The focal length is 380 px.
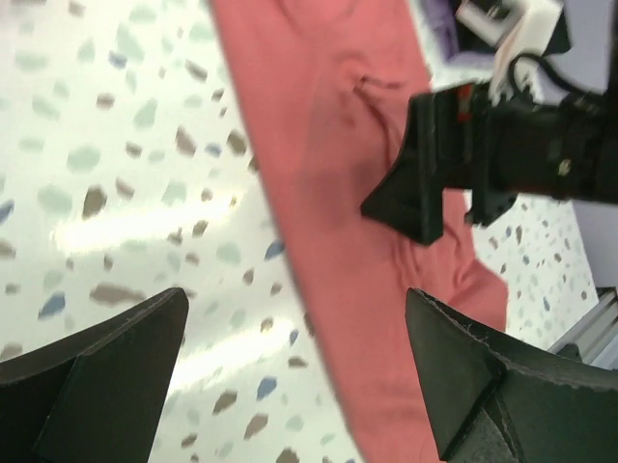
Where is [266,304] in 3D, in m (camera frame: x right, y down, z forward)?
(-0.037, 0.053, 0.286)

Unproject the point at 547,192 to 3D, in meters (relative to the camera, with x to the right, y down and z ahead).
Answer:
(0.141, -0.026, 0.228)

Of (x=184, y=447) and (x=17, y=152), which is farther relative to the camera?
(x=184, y=447)

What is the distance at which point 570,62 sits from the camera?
2.015 ft

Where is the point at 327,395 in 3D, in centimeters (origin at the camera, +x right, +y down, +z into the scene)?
(1.0, 13.1, 30.5)

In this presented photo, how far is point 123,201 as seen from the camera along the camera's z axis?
0.24m

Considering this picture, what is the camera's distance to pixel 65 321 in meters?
0.21

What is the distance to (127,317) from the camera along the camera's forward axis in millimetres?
108

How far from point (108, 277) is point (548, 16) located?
297mm

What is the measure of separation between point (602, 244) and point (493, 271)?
0.33 meters

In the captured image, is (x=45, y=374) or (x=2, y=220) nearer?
(x=45, y=374)

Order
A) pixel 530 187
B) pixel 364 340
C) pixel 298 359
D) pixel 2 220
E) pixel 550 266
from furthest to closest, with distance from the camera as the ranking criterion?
pixel 550 266 > pixel 364 340 > pixel 298 359 > pixel 530 187 > pixel 2 220

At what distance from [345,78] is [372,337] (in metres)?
0.25

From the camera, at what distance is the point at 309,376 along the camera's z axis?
29.8cm

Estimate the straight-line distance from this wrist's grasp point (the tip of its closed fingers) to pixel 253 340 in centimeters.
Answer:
14.4

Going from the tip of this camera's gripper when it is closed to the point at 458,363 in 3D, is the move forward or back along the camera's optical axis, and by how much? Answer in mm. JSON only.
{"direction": "back", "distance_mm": 53}

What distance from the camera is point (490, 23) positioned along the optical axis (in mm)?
218

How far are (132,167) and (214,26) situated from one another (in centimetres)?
13.7

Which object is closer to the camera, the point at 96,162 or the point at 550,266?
the point at 96,162

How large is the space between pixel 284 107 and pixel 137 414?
0.873ft

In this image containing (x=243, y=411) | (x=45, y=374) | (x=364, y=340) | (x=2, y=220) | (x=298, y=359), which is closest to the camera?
(x=45, y=374)

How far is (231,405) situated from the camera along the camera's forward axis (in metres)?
0.26

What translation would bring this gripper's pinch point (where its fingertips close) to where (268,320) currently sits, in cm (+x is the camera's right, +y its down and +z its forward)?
(-2.7, 4.1, 13.8)

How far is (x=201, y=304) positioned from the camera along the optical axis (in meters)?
0.26

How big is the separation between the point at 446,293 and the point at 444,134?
22.4cm

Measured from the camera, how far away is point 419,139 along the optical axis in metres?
0.23

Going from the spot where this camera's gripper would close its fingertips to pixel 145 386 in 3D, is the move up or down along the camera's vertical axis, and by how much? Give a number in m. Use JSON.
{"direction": "down", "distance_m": 0.021}
